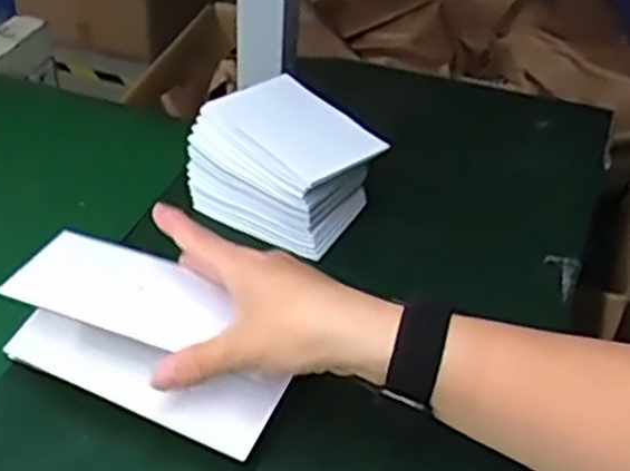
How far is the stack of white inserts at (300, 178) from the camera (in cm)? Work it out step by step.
Opposite edges: (195, 119), (366, 205)
Real size ≈ 13.5 cm
Size in pixels = √((366 - 195)² + (205 - 119)²) = 191 px
Focal length ≈ 850 px
Depth = focal length · real size / size in pixels = 850 · 13.5 / 191 = 60.1 cm
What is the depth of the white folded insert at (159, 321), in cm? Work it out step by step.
Opposite edges: (9, 276), (281, 399)
Real size ≈ 16.8 cm
Size in pixels = √((281 - 9)² + (399 - 276)²) = 299 px
Depth = focal length · real size / size in pixels = 850 · 16.8 / 299 = 47.8 cm
